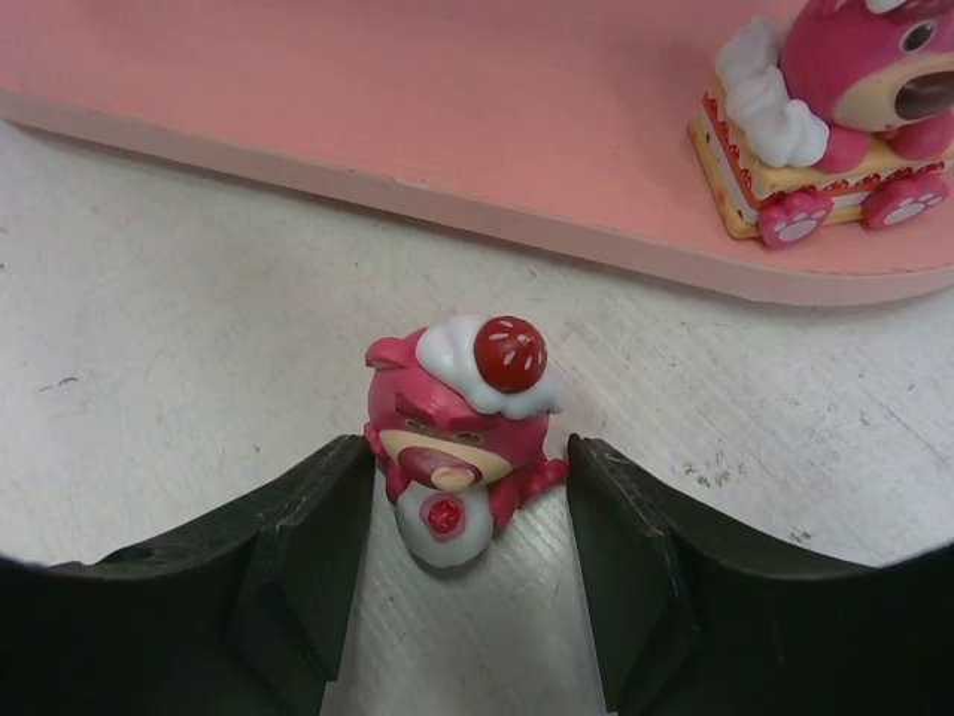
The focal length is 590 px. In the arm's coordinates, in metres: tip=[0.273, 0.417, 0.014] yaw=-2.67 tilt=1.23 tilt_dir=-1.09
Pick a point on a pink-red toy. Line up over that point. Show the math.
Pink-red toy: pixel (465, 391)
Spot straight below the gripper: (462, 430)
Error right in the image ~ 0.003 m
Error up in the image ~ -0.004 m
Image right, in the arm's axes = (cos(yaw), sin(yaw)) = (cos(-2.67), sin(-2.67)) = (-0.891, -0.454)
Image up, in the arm's axes = (-sin(yaw), cos(yaw)) = (0.454, -0.891)
Move = error right * image right + error up * image up = 0.003 * (-0.891, -0.454) + (-0.004) * (0.454, -0.891) = (-0.004, 0.002) m
Target = tip + move = (0.273, 0.417) + (-0.004, 0.002) = (0.269, 0.419) m
Length of the move = sqrt((-0.004)**2 + 0.002**2) = 0.004 m
Lined up before the move (within 0.02 m)? 0.004 < 0.02, so yes
